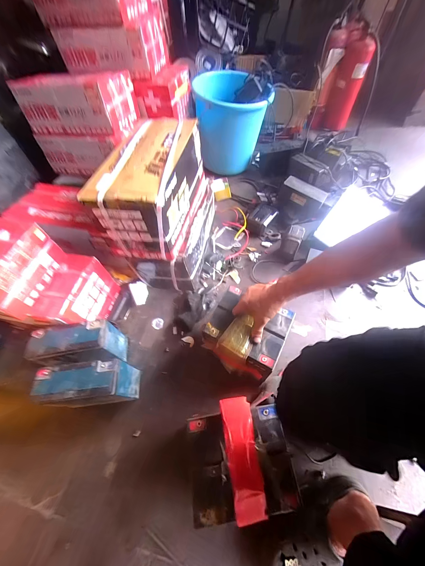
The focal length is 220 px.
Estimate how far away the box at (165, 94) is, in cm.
82.8
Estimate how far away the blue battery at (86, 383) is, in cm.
55.4
